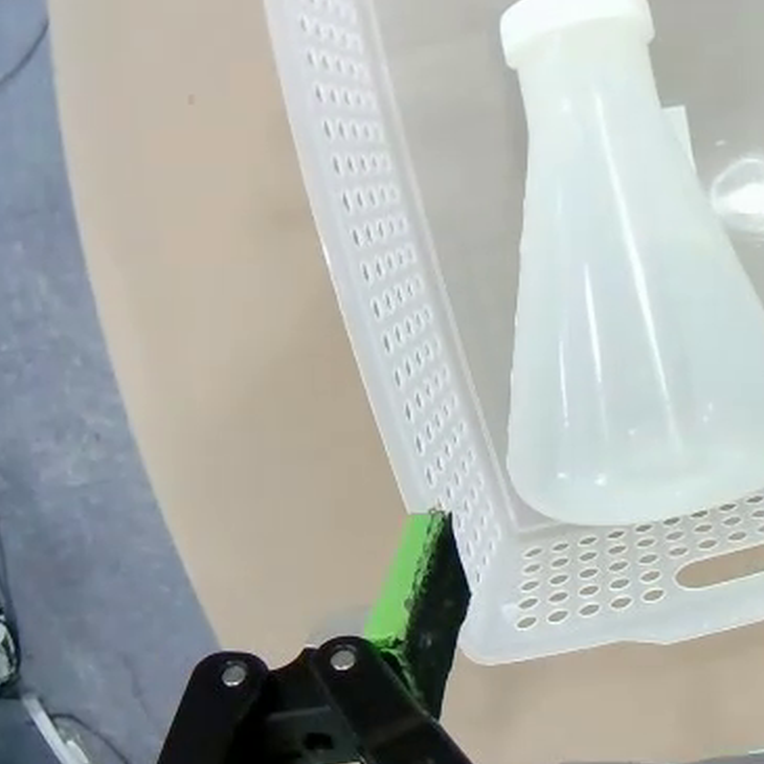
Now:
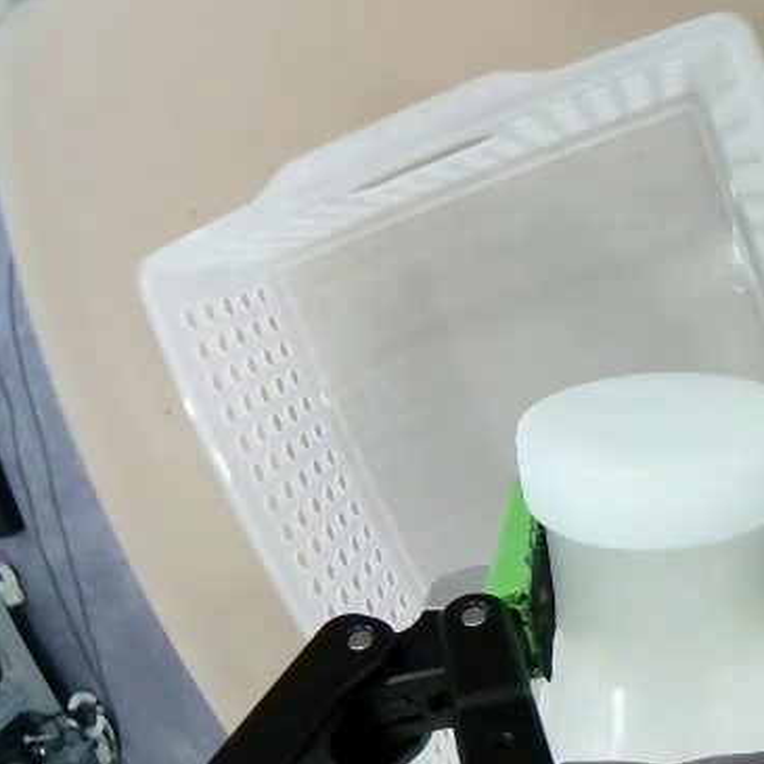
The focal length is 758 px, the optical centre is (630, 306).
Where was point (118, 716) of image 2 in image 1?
[19, 626]
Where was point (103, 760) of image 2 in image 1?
[1, 674]
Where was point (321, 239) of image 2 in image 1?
out of view
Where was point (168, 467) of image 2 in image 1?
[170, 170]
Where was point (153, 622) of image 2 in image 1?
[65, 522]
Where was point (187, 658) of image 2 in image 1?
[138, 422]
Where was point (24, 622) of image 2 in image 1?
out of view
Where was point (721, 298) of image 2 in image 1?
out of view
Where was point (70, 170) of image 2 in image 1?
out of view
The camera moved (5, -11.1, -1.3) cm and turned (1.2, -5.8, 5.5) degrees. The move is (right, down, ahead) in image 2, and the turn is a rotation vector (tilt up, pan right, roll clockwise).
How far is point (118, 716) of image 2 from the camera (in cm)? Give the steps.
Match in image 1: (19, 626)
Lens distortion: too large to triangulate
Depth ~ 134.0 cm
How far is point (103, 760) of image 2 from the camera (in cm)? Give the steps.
Match in image 1: (1, 674)
Lens distortion: too large to triangulate
Depth ~ 132.3 cm
